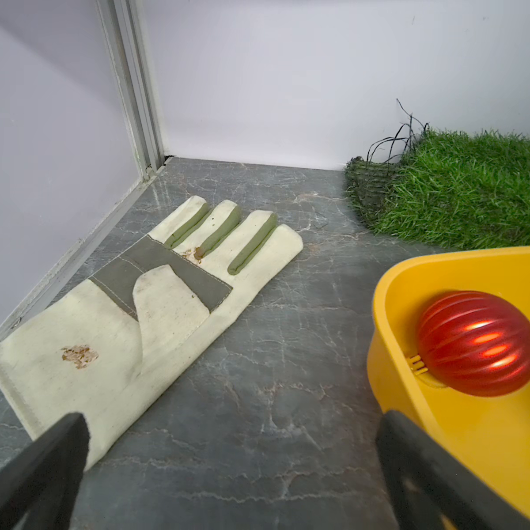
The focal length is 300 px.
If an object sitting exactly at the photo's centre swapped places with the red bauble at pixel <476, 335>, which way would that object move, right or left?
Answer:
Right.
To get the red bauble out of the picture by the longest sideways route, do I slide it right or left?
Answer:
Left.
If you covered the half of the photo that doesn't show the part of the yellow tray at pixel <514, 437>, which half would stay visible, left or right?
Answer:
Right.
